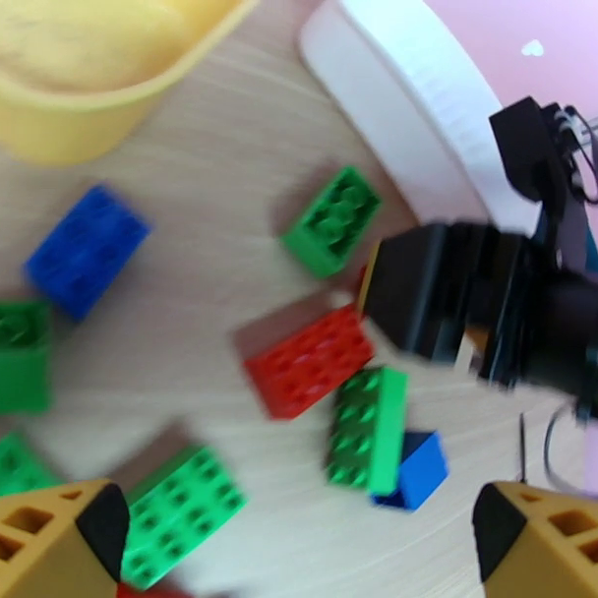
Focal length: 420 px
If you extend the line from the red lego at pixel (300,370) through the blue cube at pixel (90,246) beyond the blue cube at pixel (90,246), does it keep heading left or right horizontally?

Left.

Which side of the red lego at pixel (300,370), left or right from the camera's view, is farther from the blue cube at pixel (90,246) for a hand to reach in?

Right.

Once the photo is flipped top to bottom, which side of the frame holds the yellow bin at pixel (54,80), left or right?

Left.

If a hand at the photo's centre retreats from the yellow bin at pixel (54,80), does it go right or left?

Right.

